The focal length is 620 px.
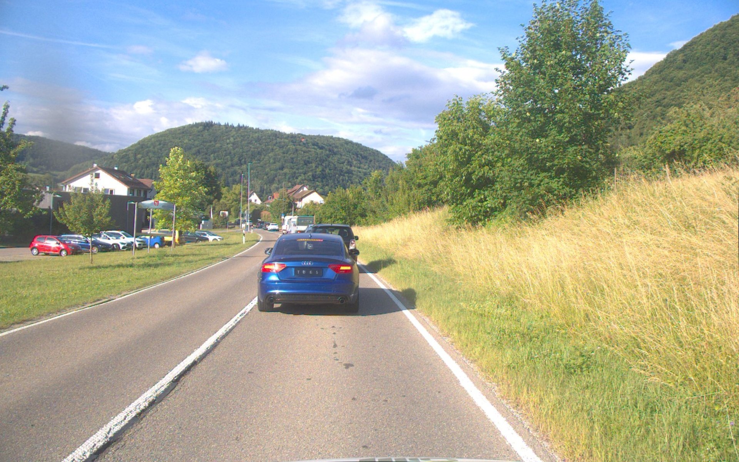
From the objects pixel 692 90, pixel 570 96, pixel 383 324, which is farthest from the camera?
pixel 692 90

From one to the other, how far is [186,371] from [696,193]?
35.1 feet

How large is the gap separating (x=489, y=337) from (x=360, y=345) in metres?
1.70

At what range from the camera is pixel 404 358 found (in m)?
7.42

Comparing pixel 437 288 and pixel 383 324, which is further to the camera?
pixel 437 288

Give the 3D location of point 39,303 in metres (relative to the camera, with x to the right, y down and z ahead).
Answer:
(-6.49, 1.41, 12.01)

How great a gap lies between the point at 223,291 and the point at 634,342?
32.6 ft

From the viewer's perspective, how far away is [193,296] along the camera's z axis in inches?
526

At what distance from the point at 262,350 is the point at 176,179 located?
45.8 meters

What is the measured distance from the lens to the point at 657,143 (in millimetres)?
42845

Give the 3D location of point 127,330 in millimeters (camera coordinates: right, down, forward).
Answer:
(-3556, 1416, 8917)

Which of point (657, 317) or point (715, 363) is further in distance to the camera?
point (657, 317)

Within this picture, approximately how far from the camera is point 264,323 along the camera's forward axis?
9.92 m

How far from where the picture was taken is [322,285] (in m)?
10.3

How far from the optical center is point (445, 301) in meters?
11.9

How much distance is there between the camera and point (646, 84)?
20824 millimetres

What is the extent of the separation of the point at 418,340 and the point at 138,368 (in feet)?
12.2

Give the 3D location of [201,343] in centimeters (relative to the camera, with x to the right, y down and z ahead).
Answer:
(-227, 144, 809)

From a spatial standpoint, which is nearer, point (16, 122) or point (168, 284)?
point (168, 284)

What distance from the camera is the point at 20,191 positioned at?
74.6 feet

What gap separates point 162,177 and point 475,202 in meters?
32.9

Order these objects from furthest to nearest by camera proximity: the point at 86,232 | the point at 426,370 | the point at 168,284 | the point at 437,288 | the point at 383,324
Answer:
1. the point at 86,232
2. the point at 168,284
3. the point at 437,288
4. the point at 383,324
5. the point at 426,370

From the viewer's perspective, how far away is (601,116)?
20.6m
